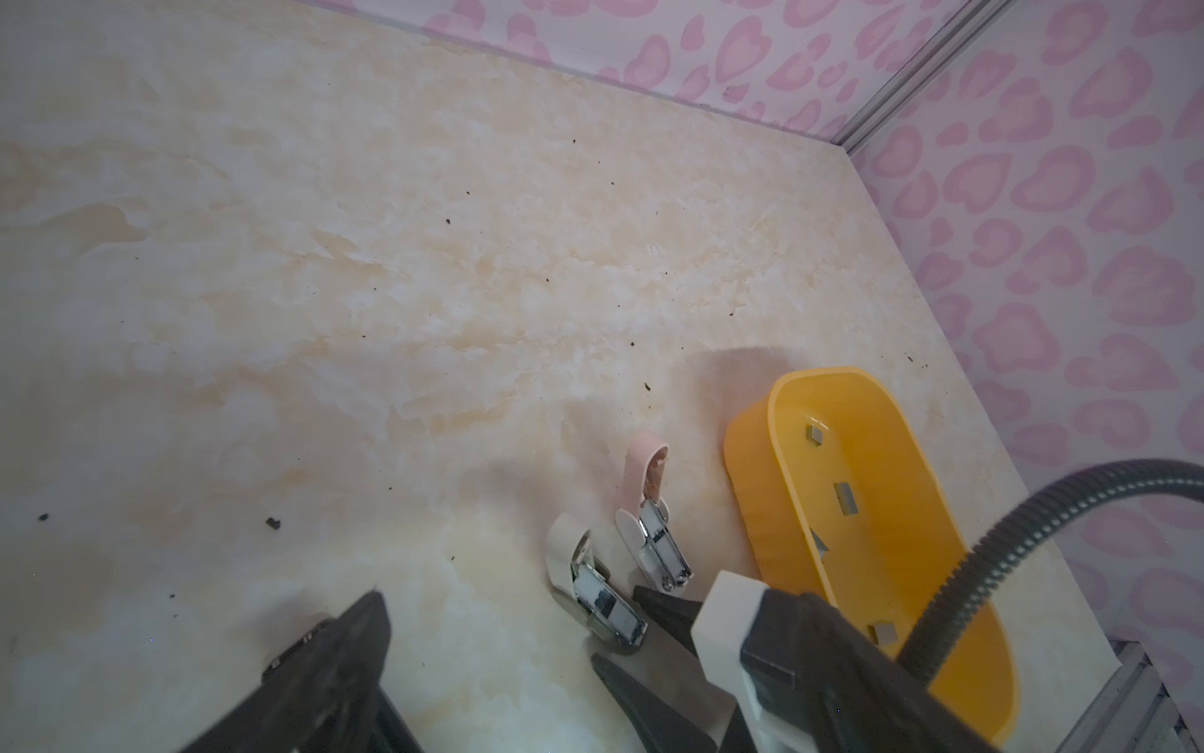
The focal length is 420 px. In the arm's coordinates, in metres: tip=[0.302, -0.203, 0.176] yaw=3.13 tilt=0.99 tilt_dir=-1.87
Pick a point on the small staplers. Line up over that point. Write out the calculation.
Small staplers: pixel (600, 588)
Going straight down, the gripper lands at: (457, 611)
Error right in the image ≈ 0.078 m
Error up in the image ≈ 0.011 m
Image right, in the arm's axes = (cos(yaw), sin(yaw)) = (cos(3.13), sin(3.13)) = (-1.000, 0.012)
Image up, in the arm's axes = (-sin(yaw), cos(yaw)) = (-0.012, -1.000)
Move = error right × image right + error up × image up = 0.078 × (-1.000, 0.012) + 0.011 × (-0.012, -1.000) = (-0.078, -0.010) m
Target = tip + move = (0.302, -0.203) + (-0.078, -0.010) = (0.224, -0.213) m
Distance to move = √((-0.078)² + (-0.010)²) = 0.079 m
Lined up before moving (within 0.02 m)? 0.079 ≥ 0.02, so no
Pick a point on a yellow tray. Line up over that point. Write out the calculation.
Yellow tray: pixel (757, 481)
Going straight down, the gripper lands at: (457, 611)
Error right in the image ≈ 0.194 m
Error up in the image ≈ 0.075 m
Image right, in the arm's axes = (cos(yaw), sin(yaw)) = (cos(3.13), sin(3.13)) = (-1.000, 0.012)
Image up, in the arm's axes = (-sin(yaw), cos(yaw)) = (-0.012, -1.000)
Move = error right × image right + error up × image up = 0.194 × (-1.000, 0.012) + 0.075 × (-0.012, -1.000) = (-0.195, -0.073) m
Target = tip + move = (0.302, -0.203) + (-0.195, -0.073) = (0.107, -0.276) m
Distance to move = √((-0.195)² + (-0.073)²) = 0.208 m
Lined up before moving (within 0.02 m)? 0.208 ≥ 0.02, so no
